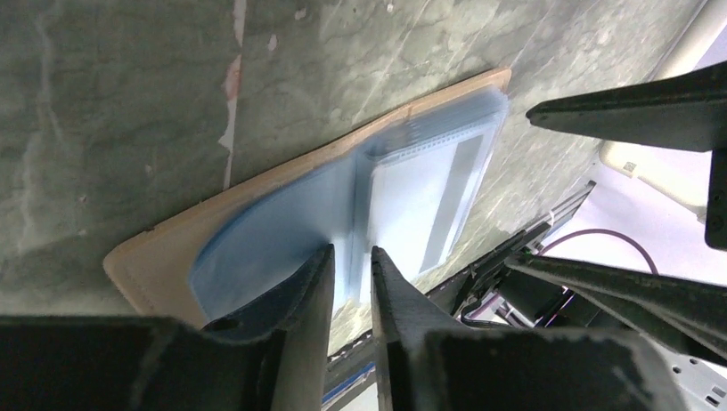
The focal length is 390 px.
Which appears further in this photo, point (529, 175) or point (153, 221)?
point (529, 175)

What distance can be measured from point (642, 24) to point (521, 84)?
0.16 m

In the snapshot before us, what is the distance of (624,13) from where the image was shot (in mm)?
232

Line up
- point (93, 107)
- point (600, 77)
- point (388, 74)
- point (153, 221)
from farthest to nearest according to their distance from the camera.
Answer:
point (600, 77), point (388, 74), point (153, 221), point (93, 107)

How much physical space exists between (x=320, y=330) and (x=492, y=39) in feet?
0.41

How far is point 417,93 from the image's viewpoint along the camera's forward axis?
0.14 m

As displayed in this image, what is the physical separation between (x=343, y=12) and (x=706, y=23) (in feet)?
1.41

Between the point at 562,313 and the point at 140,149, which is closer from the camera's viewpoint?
the point at 140,149

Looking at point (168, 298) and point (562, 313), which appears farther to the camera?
point (562, 313)

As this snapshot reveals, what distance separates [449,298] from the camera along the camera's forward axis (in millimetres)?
379

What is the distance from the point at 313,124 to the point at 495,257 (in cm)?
34.5

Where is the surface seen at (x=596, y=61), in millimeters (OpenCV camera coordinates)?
(155, -96, 252)

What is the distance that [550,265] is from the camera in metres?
0.13

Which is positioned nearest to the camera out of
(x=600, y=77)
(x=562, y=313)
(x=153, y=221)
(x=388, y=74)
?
(x=153, y=221)

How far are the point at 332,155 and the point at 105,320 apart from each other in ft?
0.30

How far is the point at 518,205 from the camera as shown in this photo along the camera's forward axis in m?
0.35

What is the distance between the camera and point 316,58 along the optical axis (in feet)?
0.32

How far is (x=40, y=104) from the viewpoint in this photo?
2.56 inches

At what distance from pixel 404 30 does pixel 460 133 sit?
1.68 inches

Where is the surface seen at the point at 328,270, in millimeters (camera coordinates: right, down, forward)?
(-12, 23, 133)

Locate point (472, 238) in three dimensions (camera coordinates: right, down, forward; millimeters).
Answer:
(89, 27, 310)

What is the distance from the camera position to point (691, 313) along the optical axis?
3.97 inches

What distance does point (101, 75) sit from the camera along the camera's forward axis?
68 mm
